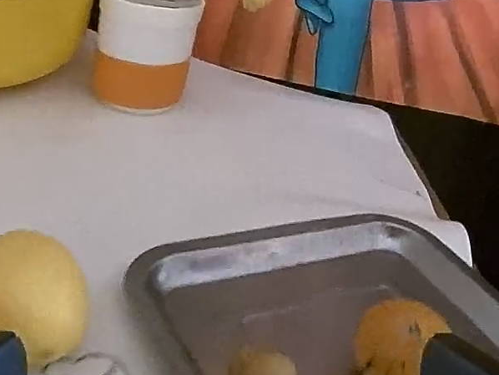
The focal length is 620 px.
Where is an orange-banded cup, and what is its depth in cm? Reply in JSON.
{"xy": [151, 9], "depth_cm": 44.9}
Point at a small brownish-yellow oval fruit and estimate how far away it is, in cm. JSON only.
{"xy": [392, 333], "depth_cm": 26.9}
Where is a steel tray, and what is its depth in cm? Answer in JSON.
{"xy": [294, 288], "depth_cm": 34.3}
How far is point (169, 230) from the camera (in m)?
0.374
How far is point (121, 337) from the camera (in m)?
0.290
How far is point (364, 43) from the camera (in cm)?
85.0
